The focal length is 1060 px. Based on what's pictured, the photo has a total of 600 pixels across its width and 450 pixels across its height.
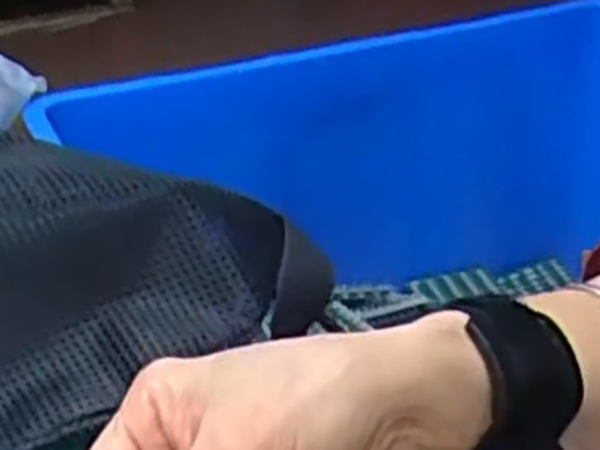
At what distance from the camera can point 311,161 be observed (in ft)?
3.260

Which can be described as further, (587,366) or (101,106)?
(101,106)

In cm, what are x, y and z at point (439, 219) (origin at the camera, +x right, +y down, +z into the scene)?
(13.9, -0.6, 107.5)

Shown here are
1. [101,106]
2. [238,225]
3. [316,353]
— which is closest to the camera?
[316,353]

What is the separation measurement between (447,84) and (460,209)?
0.148 metres

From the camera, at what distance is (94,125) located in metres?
0.872

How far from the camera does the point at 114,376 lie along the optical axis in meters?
0.392

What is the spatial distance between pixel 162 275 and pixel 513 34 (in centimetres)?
65.2

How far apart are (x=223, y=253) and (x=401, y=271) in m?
0.699

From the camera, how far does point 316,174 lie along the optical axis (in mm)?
1007

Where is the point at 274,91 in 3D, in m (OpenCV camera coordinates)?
(-0.023, -0.116, 0.917)

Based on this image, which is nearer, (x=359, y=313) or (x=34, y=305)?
(x=34, y=305)

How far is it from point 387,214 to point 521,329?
2.385ft

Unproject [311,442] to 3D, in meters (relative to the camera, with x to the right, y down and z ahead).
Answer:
(0.003, 0.060, 0.295)

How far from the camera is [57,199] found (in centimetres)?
41.0

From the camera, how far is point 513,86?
989 mm

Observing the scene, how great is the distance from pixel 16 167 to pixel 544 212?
75.8 centimetres

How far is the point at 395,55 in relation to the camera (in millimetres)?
947

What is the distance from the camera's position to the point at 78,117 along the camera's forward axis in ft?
2.821

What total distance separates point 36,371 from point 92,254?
49 millimetres

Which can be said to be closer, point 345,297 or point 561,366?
point 561,366

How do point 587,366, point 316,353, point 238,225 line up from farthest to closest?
point 238,225, point 587,366, point 316,353

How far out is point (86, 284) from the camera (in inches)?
15.70
